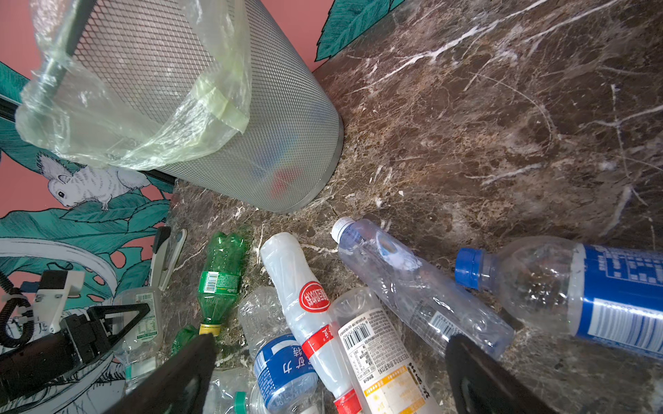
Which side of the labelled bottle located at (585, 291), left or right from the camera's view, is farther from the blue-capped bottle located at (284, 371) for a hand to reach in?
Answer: right
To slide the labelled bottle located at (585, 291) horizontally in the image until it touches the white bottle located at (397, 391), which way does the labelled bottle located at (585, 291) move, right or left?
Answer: left
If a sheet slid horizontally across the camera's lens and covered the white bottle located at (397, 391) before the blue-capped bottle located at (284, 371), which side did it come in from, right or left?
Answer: right
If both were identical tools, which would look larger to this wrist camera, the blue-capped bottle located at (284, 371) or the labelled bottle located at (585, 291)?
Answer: the labelled bottle
